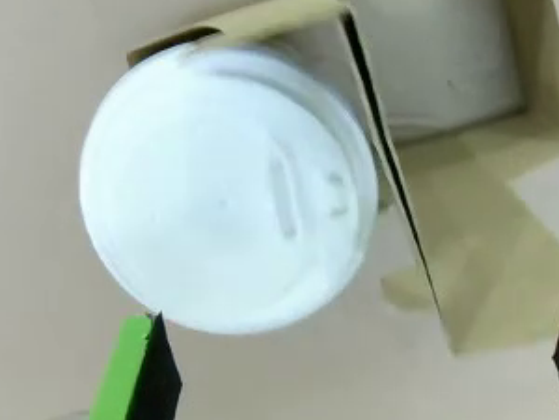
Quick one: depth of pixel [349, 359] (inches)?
The depth is 15.9 inches.
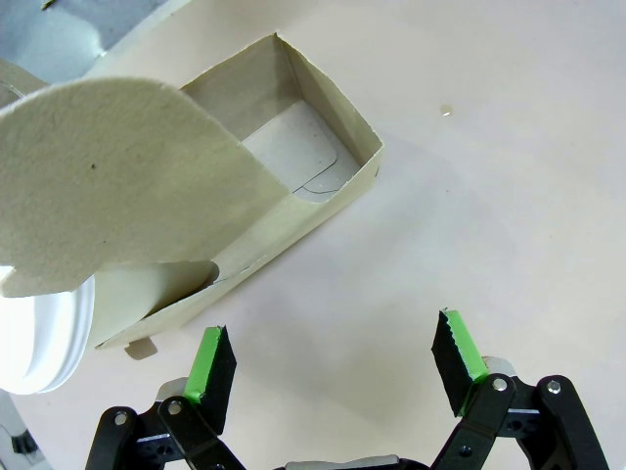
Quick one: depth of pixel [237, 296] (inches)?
The depth is 9.8 inches.
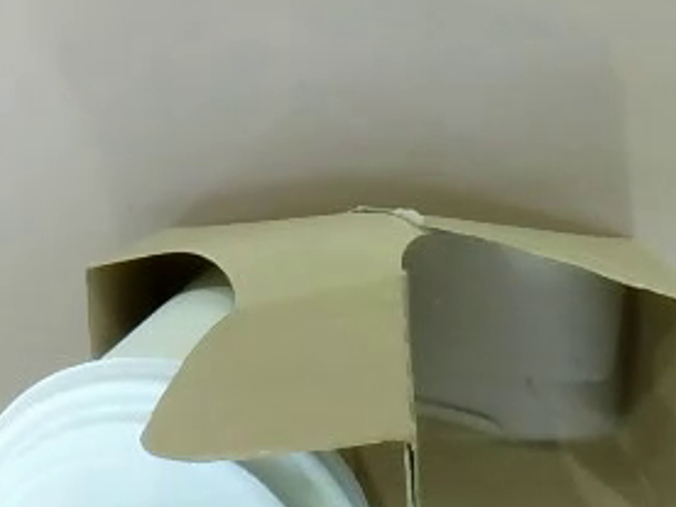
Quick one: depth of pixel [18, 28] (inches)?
The depth is 12.5 inches.
